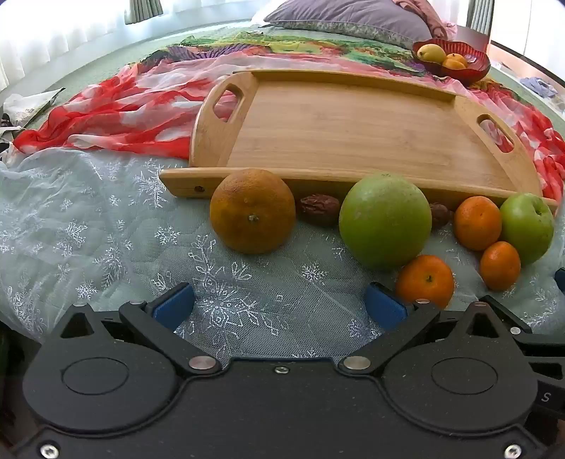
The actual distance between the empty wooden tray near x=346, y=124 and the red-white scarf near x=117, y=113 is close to 29 centimetres.
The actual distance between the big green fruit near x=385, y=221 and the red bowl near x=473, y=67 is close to 65 centimetres.
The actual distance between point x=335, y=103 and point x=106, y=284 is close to 30 centimetres.
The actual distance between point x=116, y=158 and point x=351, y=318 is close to 27 centimetres.
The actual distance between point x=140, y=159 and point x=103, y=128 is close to 13 centimetres.
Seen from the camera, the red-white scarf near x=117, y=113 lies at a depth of 28 centimetres.
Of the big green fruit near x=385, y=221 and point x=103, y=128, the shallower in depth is the big green fruit near x=385, y=221.
